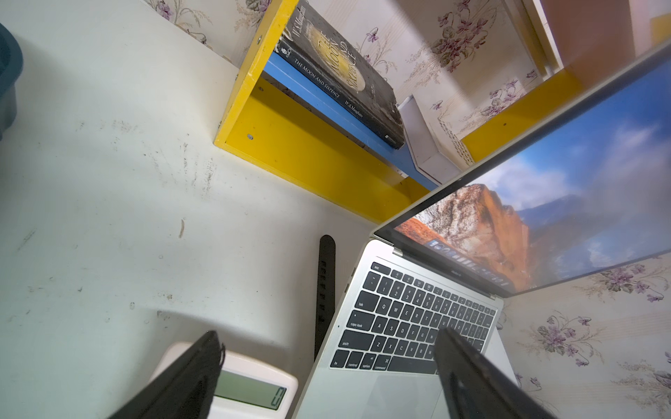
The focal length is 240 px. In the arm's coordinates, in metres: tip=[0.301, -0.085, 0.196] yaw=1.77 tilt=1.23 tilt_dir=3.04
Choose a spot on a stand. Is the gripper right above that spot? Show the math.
Stand: pixel (326, 290)
Spot straight below the gripper: (193, 371)
Error right in the image: about 0.141 m
Error up in the image: about 0.096 m
Image right, in the arm's axes = (cos(yaw), sin(yaw)) = (cos(1.77), sin(1.77)) = (-0.198, 0.980)
Image up, in the arm's axes = (-sin(yaw), cos(yaw)) = (-0.980, -0.198)
Move = error right * image right + error up * image up = 0.141 * (-0.198, 0.980) + 0.096 * (-0.980, -0.198) = (-0.122, 0.119) m
New position = tip + move = (0.301, -0.085) + (-0.122, 0.119) = (0.179, 0.034) m
Distance to move = sqrt((-0.122)^2 + 0.119^2) = 0.170 m
Lined up (within 0.02 m)? 0.170 >= 0.02, so no
